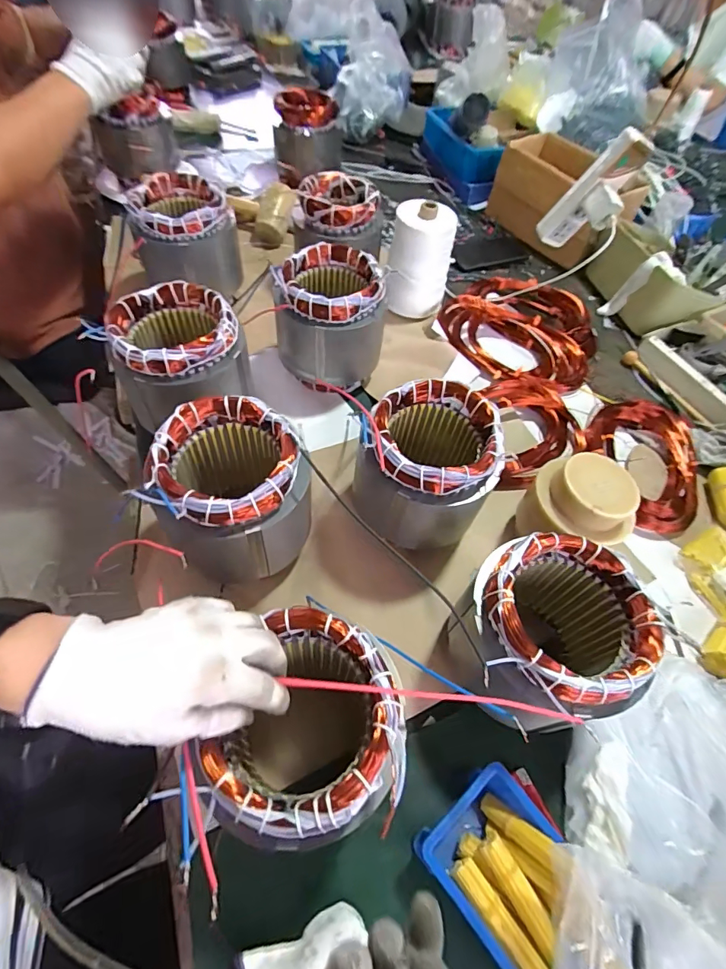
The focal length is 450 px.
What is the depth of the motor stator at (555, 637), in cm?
42.0
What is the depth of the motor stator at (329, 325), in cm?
65.0
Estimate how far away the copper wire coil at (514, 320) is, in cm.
79.9
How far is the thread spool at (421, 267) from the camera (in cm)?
76.9
